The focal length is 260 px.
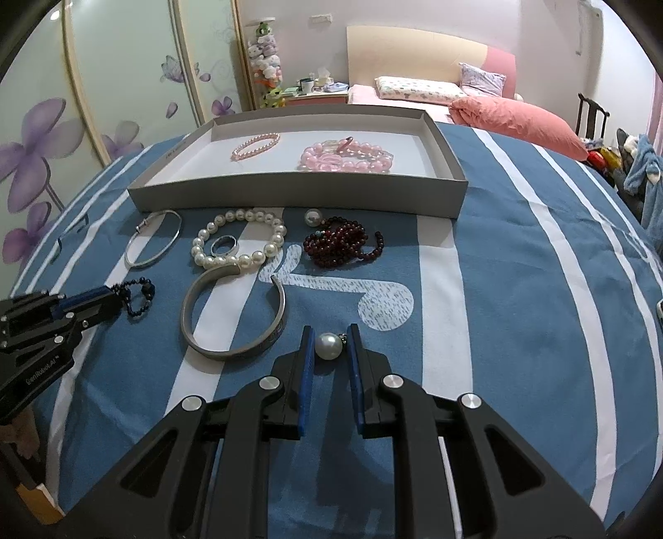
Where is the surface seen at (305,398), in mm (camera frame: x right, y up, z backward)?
(-8, -41, -74)

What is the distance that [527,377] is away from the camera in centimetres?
10.1

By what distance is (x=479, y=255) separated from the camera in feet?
0.52

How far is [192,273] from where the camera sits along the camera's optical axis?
0.544 ft

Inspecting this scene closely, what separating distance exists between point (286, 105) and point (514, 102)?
1.58 m

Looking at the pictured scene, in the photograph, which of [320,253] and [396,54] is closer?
[320,253]

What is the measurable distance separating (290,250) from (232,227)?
0.06 metres

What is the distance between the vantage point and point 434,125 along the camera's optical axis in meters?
0.25

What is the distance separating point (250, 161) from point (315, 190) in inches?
5.30

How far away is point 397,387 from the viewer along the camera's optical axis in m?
0.07

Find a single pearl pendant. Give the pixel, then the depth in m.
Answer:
(328, 346), 0.117 m

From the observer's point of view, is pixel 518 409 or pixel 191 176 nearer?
pixel 518 409

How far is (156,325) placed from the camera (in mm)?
139

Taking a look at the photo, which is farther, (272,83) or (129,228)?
(272,83)

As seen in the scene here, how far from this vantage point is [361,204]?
0.18 metres

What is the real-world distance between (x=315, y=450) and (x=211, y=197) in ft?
0.67

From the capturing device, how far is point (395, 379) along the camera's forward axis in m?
0.07

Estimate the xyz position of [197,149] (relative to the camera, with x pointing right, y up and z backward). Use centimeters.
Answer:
(-19.7, 17.7, -31.0)
